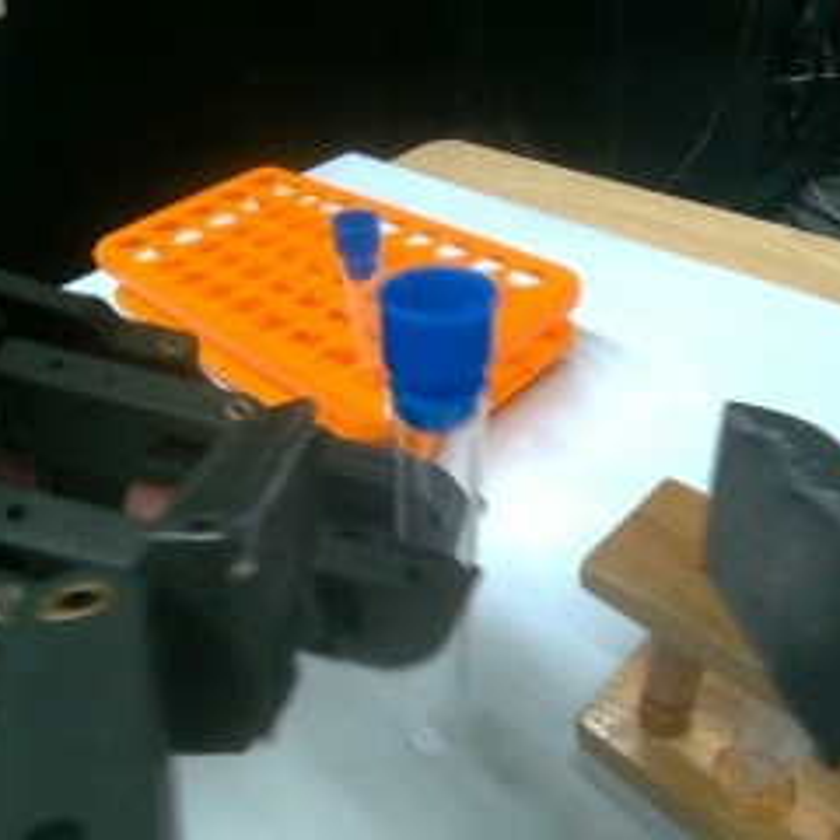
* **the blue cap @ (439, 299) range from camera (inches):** 4.1
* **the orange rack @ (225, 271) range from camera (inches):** 14.7
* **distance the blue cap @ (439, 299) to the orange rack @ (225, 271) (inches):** 11.6
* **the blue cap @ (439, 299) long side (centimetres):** 2.4
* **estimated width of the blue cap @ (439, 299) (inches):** 0.6
